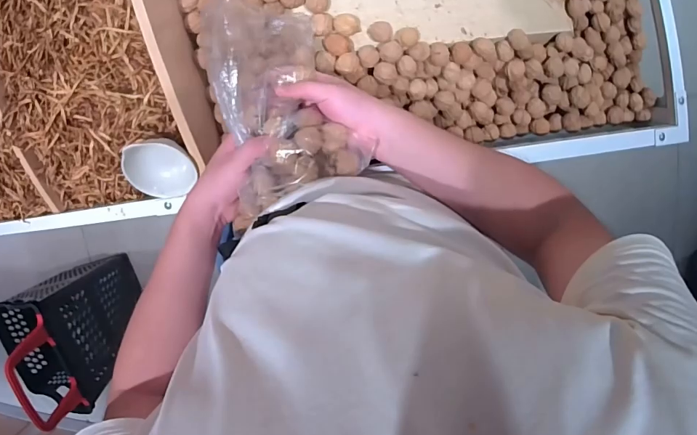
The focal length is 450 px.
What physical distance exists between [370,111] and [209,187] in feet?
0.658

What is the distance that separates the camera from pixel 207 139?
56.9 centimetres

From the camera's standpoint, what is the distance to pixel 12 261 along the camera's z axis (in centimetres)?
166.4

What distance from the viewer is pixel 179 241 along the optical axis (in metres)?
0.468

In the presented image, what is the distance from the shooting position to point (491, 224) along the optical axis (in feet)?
1.419

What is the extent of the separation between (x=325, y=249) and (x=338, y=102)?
20.4cm

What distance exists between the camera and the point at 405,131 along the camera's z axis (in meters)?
0.474

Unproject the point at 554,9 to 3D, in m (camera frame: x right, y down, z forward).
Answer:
(0.312, -0.291, 0.547)

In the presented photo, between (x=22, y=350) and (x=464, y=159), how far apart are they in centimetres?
107.6

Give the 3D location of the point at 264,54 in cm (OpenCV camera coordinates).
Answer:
(-10.3, -20.6, 52.9)

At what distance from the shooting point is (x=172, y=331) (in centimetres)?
42.7

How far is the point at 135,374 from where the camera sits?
0.399 meters

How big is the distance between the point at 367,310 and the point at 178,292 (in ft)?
0.823

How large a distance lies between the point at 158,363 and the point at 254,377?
0.190 m

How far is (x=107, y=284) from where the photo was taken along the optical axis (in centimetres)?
138.2

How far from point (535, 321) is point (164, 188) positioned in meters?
0.529

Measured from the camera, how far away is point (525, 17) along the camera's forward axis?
55.4cm

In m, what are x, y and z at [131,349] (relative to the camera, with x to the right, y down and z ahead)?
(-0.224, 0.143, 0.415)
